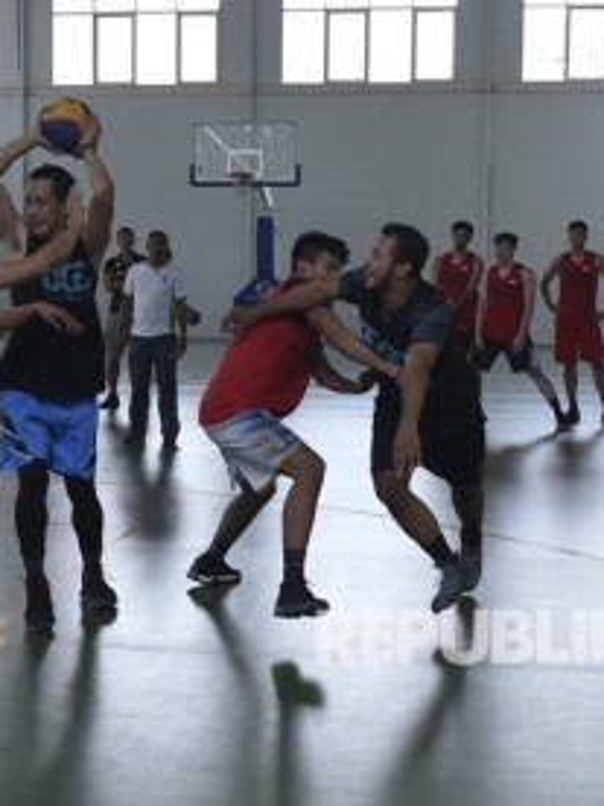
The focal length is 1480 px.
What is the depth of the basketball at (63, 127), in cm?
608.2
